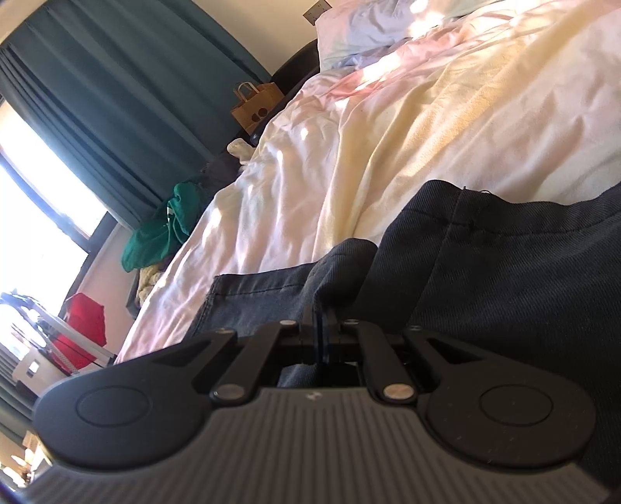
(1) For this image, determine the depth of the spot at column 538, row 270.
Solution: Its depth is about 97 mm.
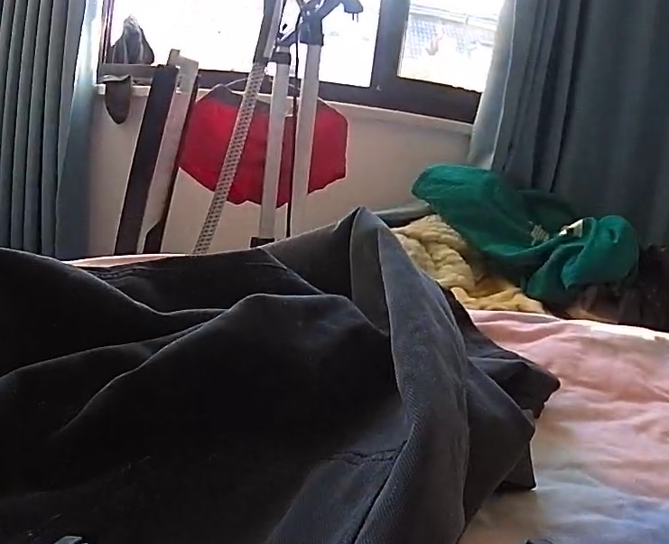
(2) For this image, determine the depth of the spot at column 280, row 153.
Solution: Its depth is about 1405 mm.
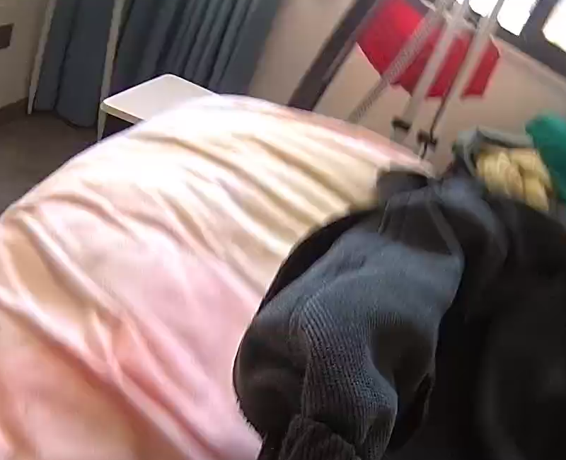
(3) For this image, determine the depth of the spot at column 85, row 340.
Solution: Its depth is about 270 mm.
